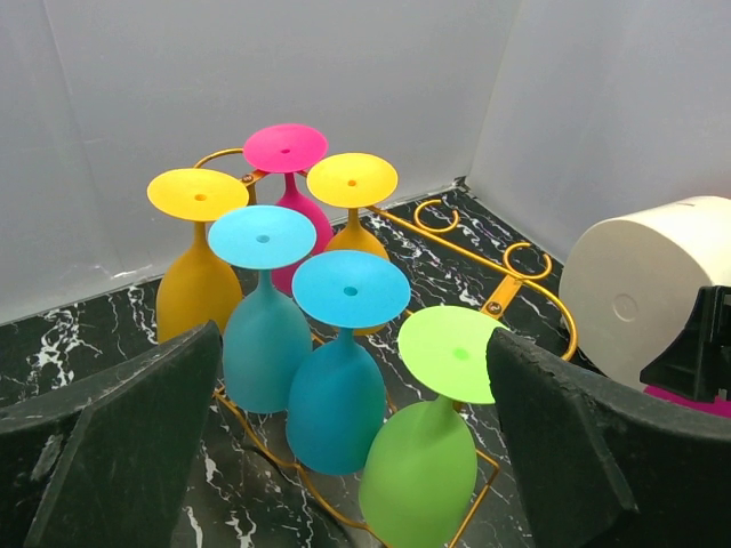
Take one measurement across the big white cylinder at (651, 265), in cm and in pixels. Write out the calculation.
Physical size ≈ 27.0 cm
Edge pixels: (581, 350), (709, 196)
Size in the image = √((709 − 581)² + (350 − 196)²) = 200 px
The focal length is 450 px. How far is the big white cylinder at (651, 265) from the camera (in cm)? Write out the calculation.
Depth = focal length × physical size ÷ size in the image = 450 × 27.0 ÷ 200 = 60.8 cm
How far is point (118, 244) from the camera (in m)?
0.712
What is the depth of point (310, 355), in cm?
34.1
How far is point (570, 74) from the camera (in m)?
0.788
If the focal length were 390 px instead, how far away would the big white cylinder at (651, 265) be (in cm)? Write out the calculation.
Depth = focal length × physical size ÷ size in the image = 390 × 27.0 ÷ 200 = 52.6 cm
